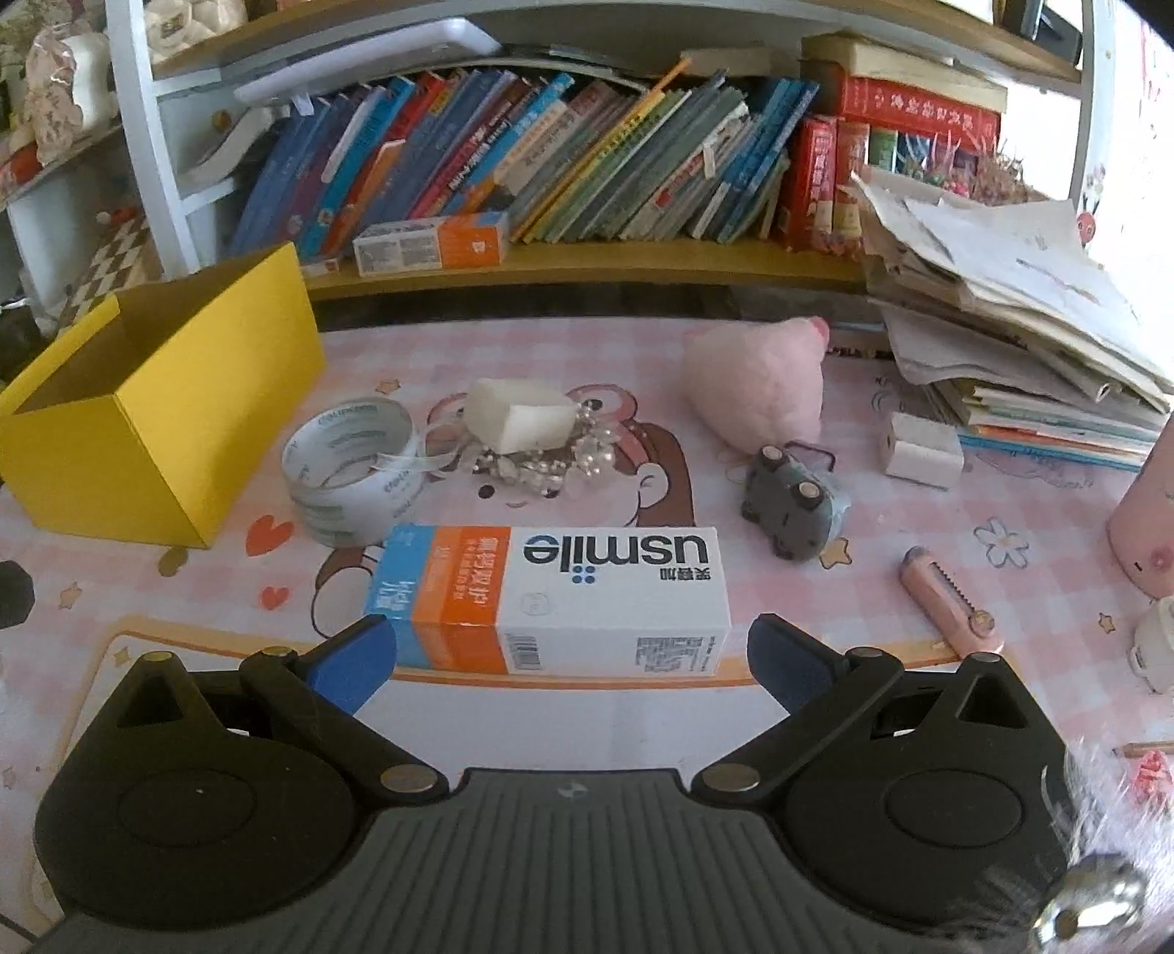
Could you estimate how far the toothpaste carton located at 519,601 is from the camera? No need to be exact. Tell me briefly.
Roughly 21 centimetres from the viewpoint.

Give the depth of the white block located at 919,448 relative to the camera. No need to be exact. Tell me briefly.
Estimated at 28 centimetres.

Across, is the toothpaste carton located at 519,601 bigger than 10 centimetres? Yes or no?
no

